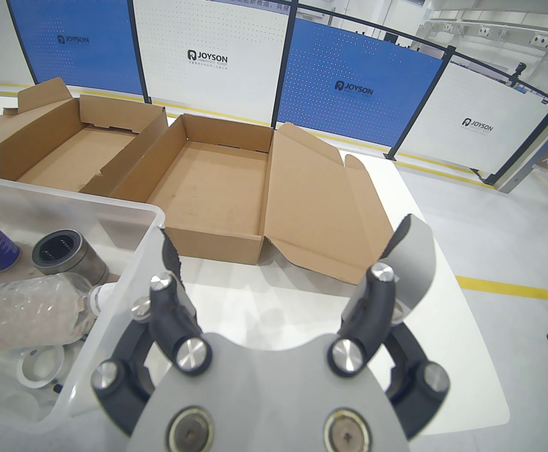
The dark steel cylindrical bearing at [69, 257] from the spot at [211, 251], distance in inches?
The segment joining the dark steel cylindrical bearing at [69, 257] and the spot at [211, 251] has a length of 6.1 in.

Now determine: the dark steel cylindrical bearing at [69, 257] or the spot at [252, 103], which is farther from the camera?
Comparing the spot at [252, 103] and the dark steel cylindrical bearing at [69, 257], the more distant object is the spot at [252, 103].

how far away is the spot at [385, 195] from the spot at [398, 178]
[inches]
Between the spot at [398, 178] and the spot at [385, 195], the distance is 4.3 in.

Compute the norm of the vector from the spot at [186, 126] to the spot at [412, 177]. [inches]
The direct distance between the spot at [186, 126] and the spot at [412, 177] works out to 93.2 in.

